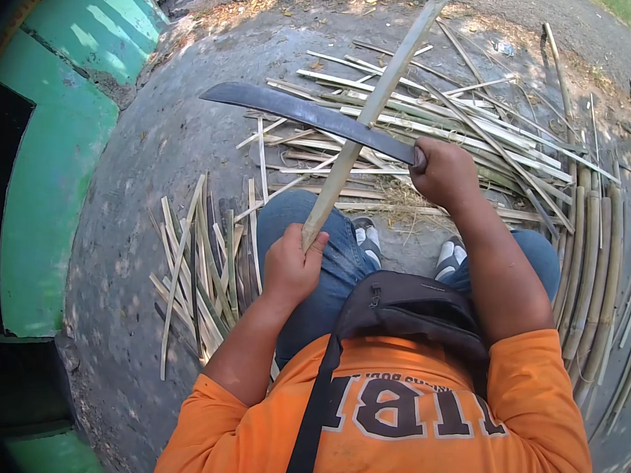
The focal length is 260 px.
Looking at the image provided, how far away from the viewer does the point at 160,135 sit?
41.19 inches

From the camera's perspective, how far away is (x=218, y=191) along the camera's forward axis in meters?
0.90

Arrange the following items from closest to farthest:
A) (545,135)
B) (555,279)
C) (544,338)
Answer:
(544,338) < (555,279) < (545,135)

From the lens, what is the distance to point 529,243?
31.2 centimetres

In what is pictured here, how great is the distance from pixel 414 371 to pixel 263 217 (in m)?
0.33

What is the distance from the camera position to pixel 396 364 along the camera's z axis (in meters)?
0.29

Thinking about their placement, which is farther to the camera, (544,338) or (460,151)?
(460,151)

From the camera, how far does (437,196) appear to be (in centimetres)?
33.2

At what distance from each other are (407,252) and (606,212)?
0.81 metres

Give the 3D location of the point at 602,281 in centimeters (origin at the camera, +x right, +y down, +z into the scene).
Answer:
(97.2, 16.4, 47.7)

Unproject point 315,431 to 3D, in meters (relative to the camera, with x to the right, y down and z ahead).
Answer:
(-0.006, 0.171, 0.186)

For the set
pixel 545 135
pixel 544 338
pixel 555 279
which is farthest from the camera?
pixel 545 135

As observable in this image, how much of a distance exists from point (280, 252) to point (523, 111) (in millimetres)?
1068

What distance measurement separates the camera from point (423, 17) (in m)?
0.26

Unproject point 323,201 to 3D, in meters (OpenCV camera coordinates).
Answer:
(0.011, -0.047, 0.359)

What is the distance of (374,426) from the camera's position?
7.78 inches

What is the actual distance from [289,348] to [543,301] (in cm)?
40.1

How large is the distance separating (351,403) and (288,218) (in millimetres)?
286

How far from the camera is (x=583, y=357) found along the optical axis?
1.527ft

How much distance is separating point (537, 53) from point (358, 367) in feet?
5.12

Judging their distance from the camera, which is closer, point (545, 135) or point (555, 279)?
point (555, 279)

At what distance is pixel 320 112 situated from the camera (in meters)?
0.30
